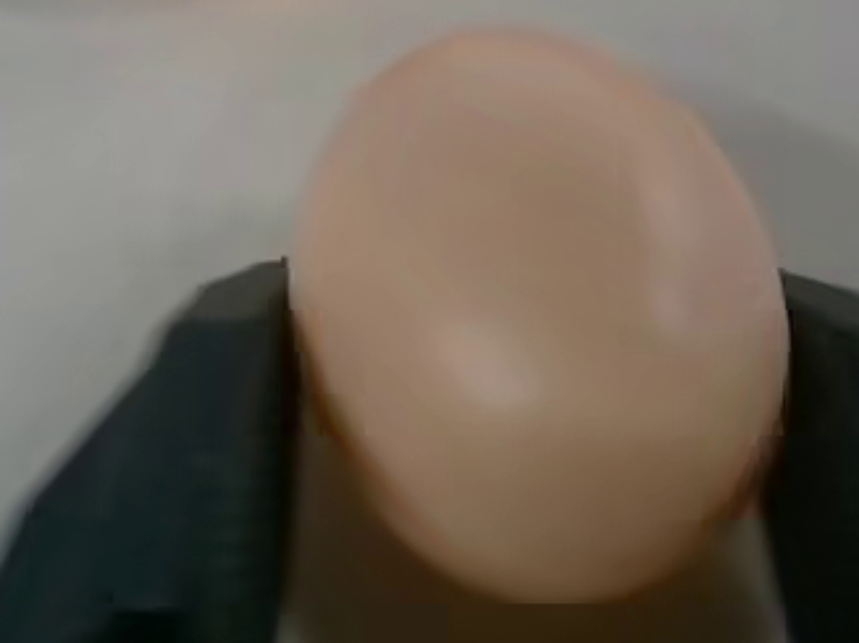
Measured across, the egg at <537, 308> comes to 4.0 cm.
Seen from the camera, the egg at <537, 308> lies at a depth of 7.8 cm.
